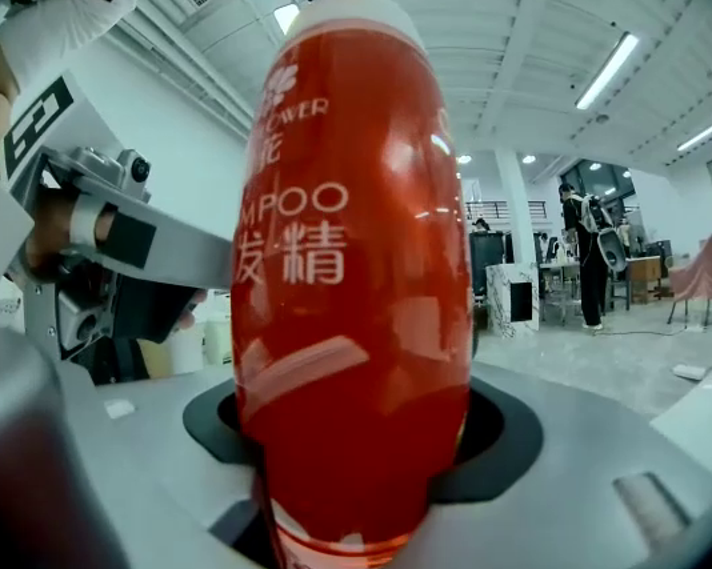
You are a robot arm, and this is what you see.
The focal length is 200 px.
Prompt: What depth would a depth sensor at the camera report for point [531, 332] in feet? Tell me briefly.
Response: Estimated at 5.5 feet.

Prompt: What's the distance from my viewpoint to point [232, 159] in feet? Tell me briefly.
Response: That's 6.6 feet.

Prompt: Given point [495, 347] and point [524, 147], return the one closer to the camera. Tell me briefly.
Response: The nearer one is point [495, 347].

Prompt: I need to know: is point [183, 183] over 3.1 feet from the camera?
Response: yes

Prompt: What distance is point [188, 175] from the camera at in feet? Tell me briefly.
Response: Somewhere near 5.0 feet.

